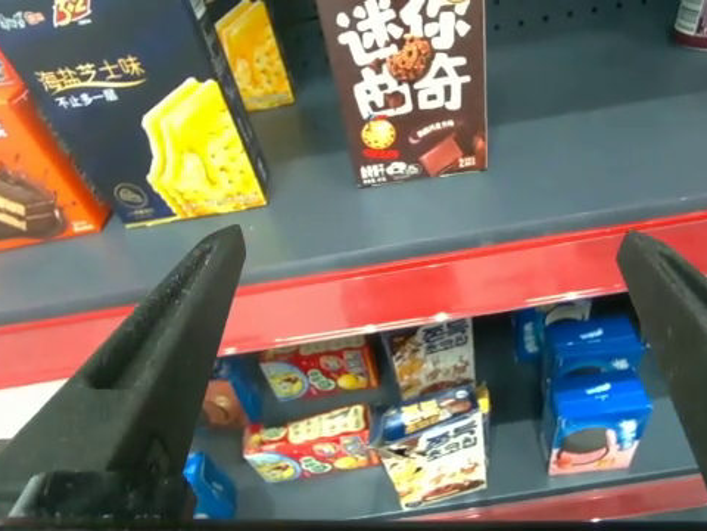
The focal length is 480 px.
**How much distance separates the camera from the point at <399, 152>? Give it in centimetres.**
31.8cm

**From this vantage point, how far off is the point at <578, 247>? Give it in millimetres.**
276mm

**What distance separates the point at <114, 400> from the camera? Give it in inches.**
3.0in

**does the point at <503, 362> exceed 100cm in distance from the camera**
No

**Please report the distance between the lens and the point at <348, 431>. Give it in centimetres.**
54.5cm

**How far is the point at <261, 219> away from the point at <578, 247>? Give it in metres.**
0.201m

